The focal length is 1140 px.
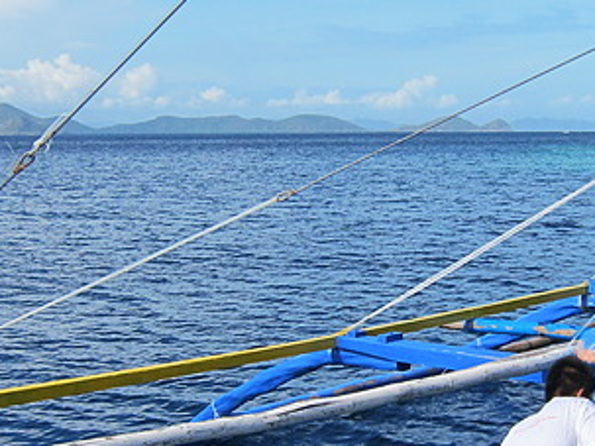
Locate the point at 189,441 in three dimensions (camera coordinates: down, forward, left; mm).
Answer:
(1558, 8182, 764)

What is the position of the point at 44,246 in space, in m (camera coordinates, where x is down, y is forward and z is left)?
(0.77, 36.88, 7.92)

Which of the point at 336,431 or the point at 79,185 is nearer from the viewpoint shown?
the point at 336,431

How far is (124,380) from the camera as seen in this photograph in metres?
10.2

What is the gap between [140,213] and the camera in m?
51.2

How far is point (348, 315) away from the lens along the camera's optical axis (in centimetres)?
2248

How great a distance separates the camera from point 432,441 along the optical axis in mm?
13192

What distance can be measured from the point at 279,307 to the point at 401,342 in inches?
453

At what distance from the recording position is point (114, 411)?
1474 cm

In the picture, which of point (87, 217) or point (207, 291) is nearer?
point (207, 291)

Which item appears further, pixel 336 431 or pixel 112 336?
pixel 112 336

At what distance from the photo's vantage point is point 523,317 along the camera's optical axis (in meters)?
14.1

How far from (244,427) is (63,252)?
27728 millimetres

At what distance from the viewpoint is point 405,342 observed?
12119 mm

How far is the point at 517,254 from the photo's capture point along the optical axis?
3120 cm

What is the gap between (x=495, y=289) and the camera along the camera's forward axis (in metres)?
24.6

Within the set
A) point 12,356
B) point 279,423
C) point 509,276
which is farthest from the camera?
point 509,276

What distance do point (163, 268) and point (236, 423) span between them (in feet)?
70.2

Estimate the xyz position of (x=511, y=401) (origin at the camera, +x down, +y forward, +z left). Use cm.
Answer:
(240, 1504, -288)

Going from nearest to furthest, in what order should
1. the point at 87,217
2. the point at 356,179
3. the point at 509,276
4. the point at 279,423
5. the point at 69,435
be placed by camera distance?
the point at 279,423
the point at 69,435
the point at 509,276
the point at 87,217
the point at 356,179

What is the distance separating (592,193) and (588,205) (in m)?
9.97

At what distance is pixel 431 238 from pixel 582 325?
22.6 metres

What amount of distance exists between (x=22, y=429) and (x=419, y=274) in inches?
618
